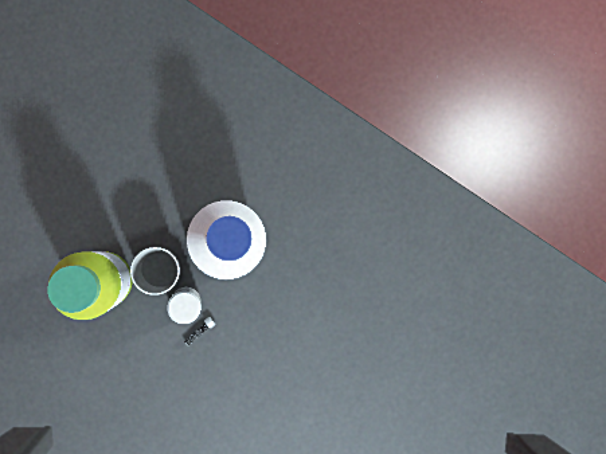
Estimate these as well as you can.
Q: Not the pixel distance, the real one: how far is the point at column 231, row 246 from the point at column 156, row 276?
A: Roughly 13.1 cm
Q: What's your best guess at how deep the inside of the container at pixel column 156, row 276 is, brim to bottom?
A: Roughly 5.1 cm
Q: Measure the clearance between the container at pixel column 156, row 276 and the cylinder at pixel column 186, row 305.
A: Roughly 0.5 cm
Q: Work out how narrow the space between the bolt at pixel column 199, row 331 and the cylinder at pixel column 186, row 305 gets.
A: Roughly 1.0 cm
